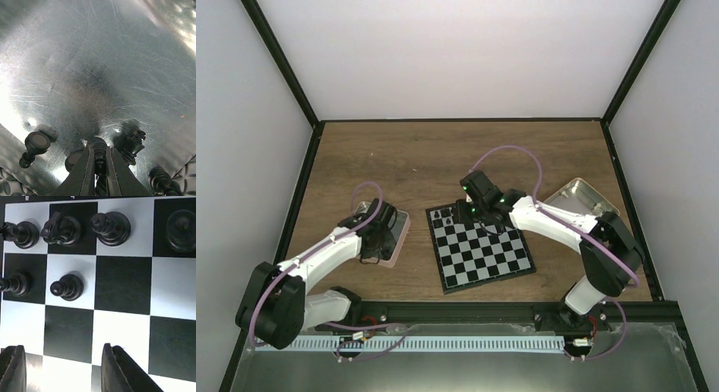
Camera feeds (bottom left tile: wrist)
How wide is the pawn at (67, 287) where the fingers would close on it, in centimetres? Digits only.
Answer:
1.4
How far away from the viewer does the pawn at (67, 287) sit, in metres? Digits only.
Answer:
0.171
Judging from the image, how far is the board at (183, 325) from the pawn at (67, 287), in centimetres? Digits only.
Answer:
6.4
